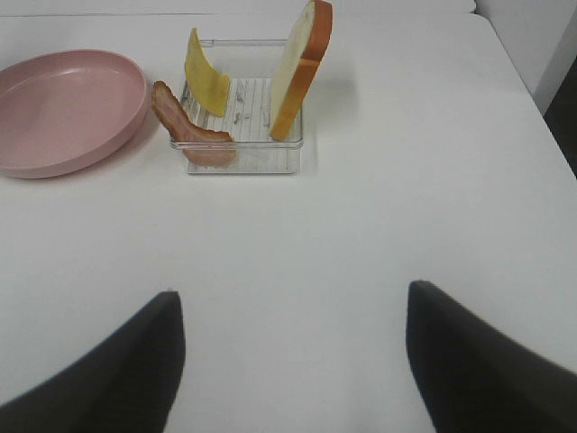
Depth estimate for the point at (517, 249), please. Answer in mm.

The point at (517, 249) sits about 406 millimetres away.

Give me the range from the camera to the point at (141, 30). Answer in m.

I'd say 0.654 metres.

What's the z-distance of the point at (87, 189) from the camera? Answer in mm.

Around 464 millimetres.

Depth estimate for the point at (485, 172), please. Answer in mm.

I'd say 466 millimetres.

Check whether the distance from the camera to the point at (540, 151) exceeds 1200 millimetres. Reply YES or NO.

NO

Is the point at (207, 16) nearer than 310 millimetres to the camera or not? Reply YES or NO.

NO

